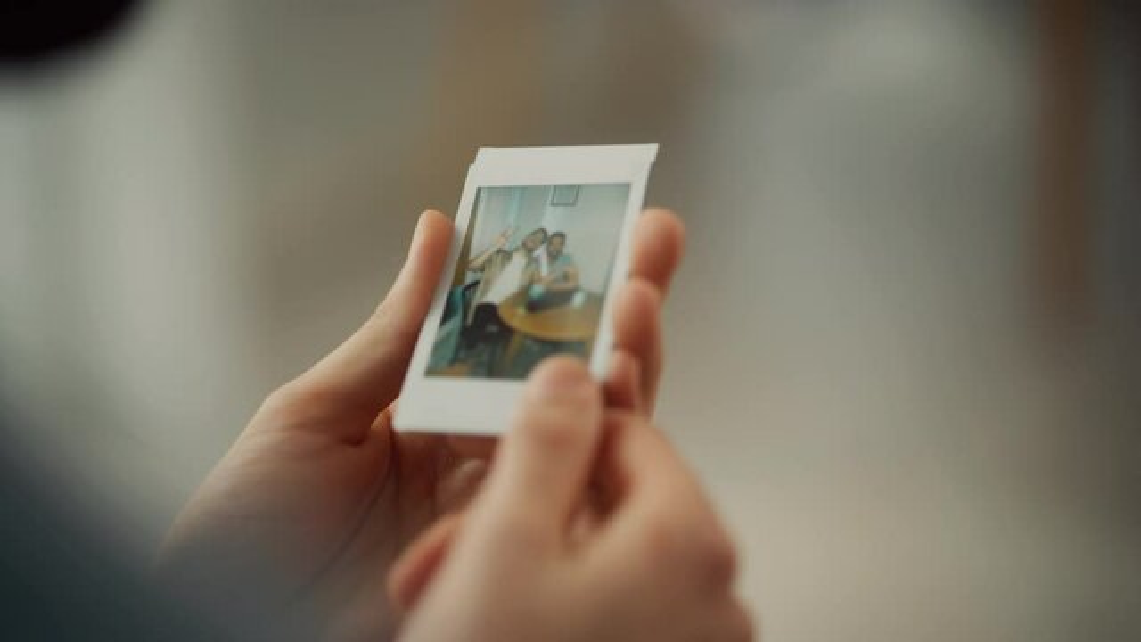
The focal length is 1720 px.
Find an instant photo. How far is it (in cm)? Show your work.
Position in the image: (525, 280)
Opposite edges: (432, 430), (607, 148)
Apparent size = √((607 − 432)² + (430 − 148)²) = 332 px
Actual size ≈ 9.2 cm
Depth = focal length × actual size ÷ apparent size = 1720 × 9.2 ÷ 332 = 47.7 cm
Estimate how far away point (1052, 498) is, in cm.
62.1
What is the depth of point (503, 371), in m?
0.461
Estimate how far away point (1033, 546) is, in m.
0.611
